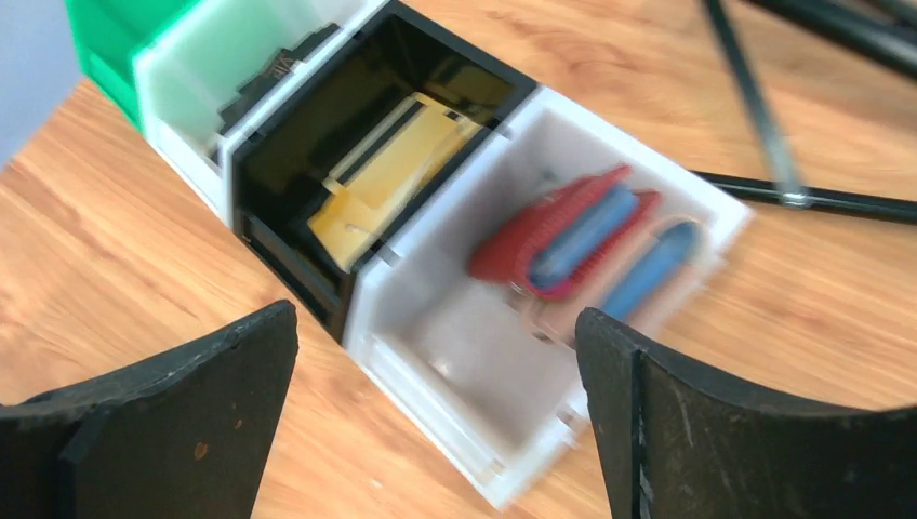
(1) Of the two upright gridlines in a rule-of-thirds overlay, which one, right or left, is closer to the card holder @ (622, 291)?
Solution: right
(2) If each half of the frame held a separate inventory, which half's inventory, left or right, would contain the card holder @ (622, 291)?
Solution: right
